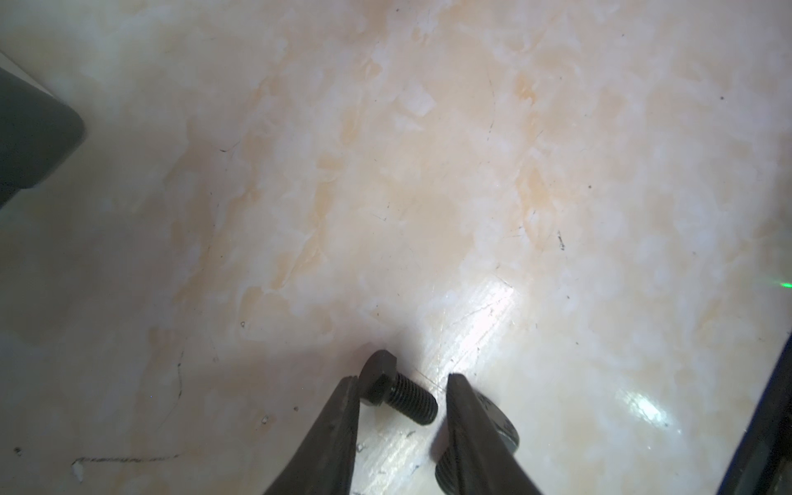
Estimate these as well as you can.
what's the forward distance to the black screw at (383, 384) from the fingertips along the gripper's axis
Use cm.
~0.7 cm

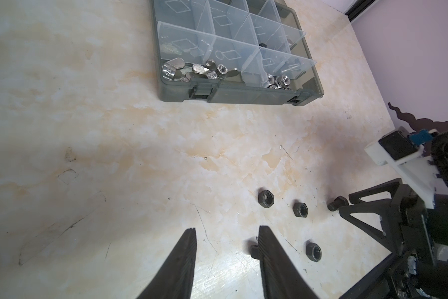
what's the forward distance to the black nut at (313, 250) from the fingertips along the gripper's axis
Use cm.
~9.4 cm

